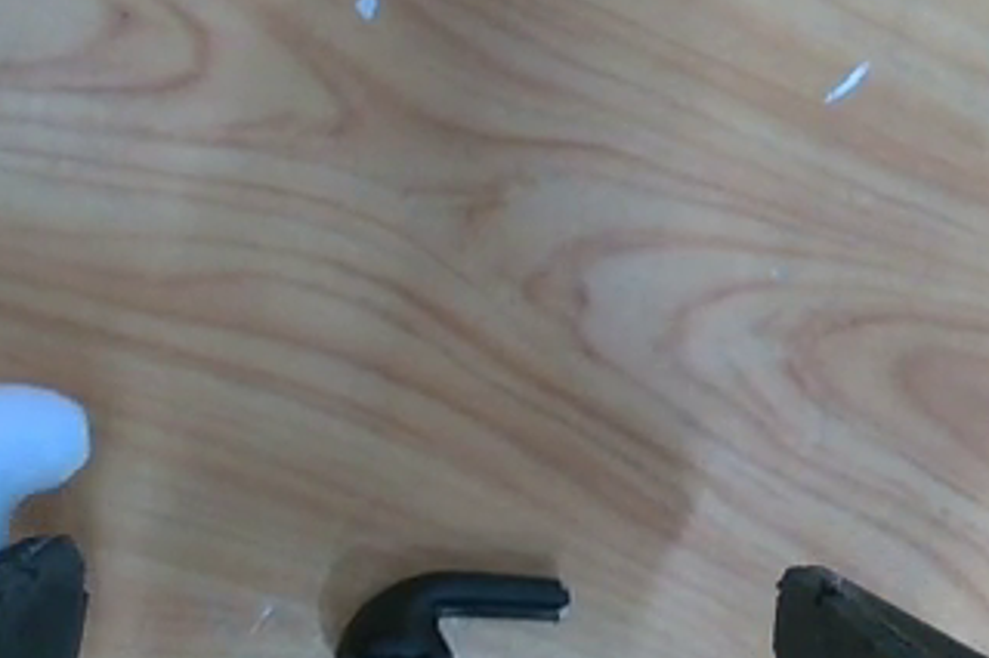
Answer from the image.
Query: The white earbud @ x=16, y=437 lands on which side, left or right, if the image is flipped top-to-bottom?
A: right
B: left
Result: B: left
Query: To push the black earbud @ x=394, y=653 toward the white earbud @ x=16, y=437, should I put my hand on the left or right side of the black earbud @ x=394, y=653, as seen from the camera?
A: right
B: left
Result: A: right
Query: Suppose the gripper picks items starting from the bottom of the frame and working up. Which of the black earbud @ x=394, y=653 or the white earbud @ x=16, y=437 does it pick first?
A: the black earbud
B: the white earbud
Result: A: the black earbud
